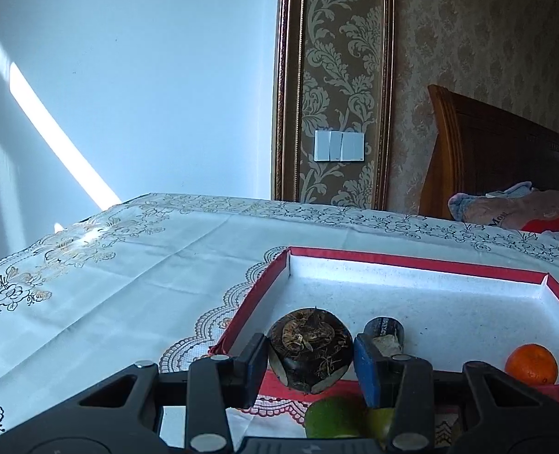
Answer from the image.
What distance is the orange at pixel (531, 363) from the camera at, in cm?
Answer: around 18.4 cm
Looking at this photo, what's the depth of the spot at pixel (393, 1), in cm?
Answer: around 93.0 cm
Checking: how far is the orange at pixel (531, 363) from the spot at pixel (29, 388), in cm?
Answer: around 38.2 cm
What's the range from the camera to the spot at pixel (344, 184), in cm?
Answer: around 104.8 cm
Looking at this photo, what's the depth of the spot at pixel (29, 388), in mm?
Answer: around 195 mm
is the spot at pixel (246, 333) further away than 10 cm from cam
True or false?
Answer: true
